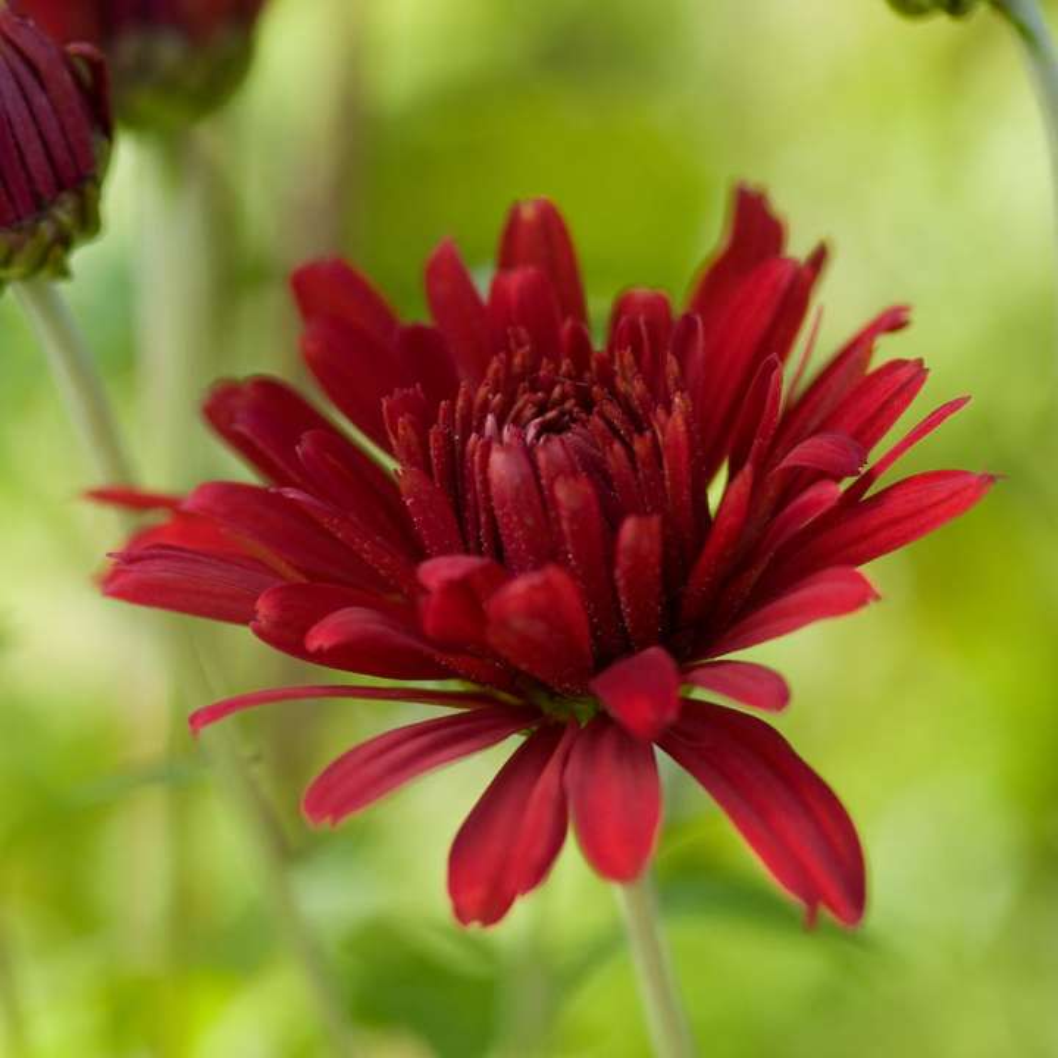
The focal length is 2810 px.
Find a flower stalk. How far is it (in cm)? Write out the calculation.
Pixel: (219, 750)
Endpoints: (37, 279), (343, 1055)
Apparent size = √((343 - 37)² + (1055 - 279)²) = 834 px
Physical size ≈ 6.2 cm
Depth = focal length · physical size / apparent size = 2810 · 6.2 / 834 = 20.9 cm
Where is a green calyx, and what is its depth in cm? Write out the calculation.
Pixel: (175, 75)
Endpoints: (113, 93), (250, 55)
Apparent size = √((250 - 113)² + (93 - 55)²) = 142 px
Physical size ≈ 1.2 cm
Depth = focal length · physical size / apparent size = 2810 · 1.2 / 142 = 23.7 cm
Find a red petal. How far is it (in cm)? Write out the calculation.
Pixel: (335, 692)
Endpoints: (188, 719), (494, 698)
Apparent size = √((494 - 188)² + (719 - 698)²) = 307 px
Physical size ≈ 1.9 cm
Depth = focal length · physical size / apparent size = 2810 · 1.9 / 307 = 17.4 cm
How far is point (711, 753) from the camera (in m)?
0.178
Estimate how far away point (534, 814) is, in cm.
17.3
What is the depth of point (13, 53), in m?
0.197
